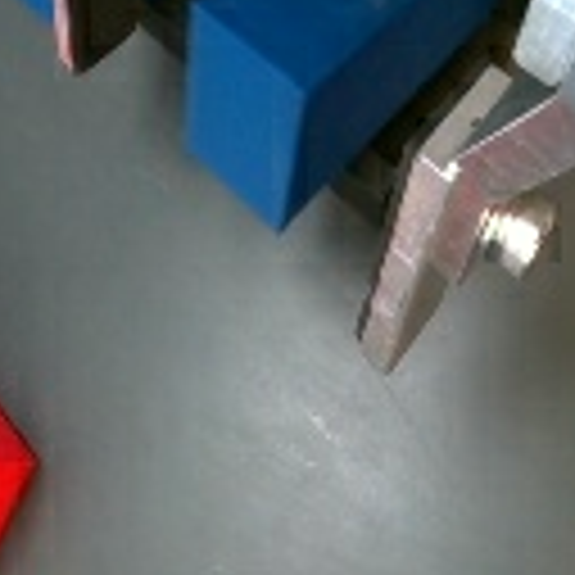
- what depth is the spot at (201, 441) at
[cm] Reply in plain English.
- I'd say 23.5 cm.
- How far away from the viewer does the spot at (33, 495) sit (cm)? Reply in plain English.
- Estimated at 24.8 cm.
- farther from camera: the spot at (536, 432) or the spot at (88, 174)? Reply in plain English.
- The spot at (88, 174) is the more distant one.
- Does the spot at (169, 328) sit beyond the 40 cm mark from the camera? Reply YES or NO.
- NO
